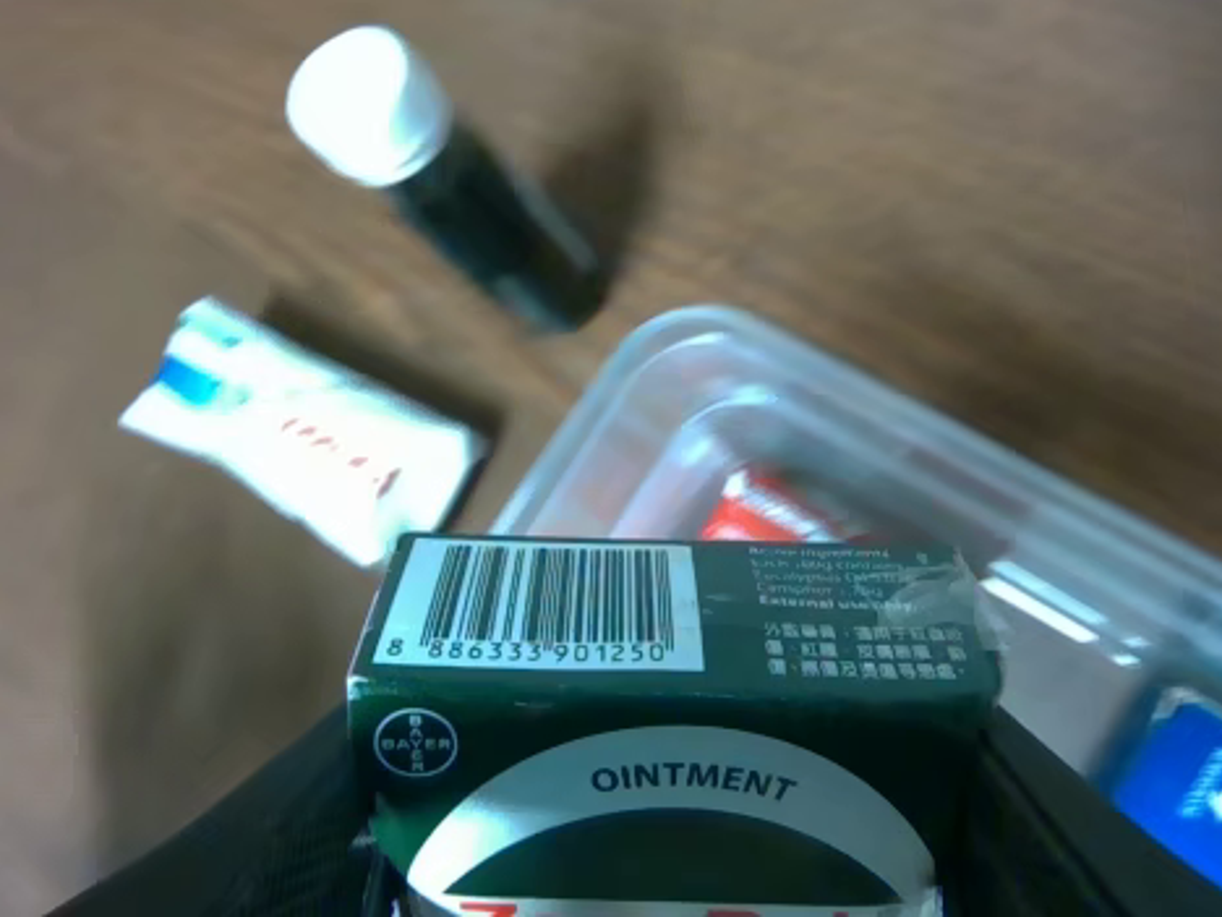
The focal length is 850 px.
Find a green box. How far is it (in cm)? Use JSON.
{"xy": [667, 719], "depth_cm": 7.0}
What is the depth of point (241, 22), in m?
0.376
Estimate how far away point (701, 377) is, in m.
0.163
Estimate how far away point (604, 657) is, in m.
0.072
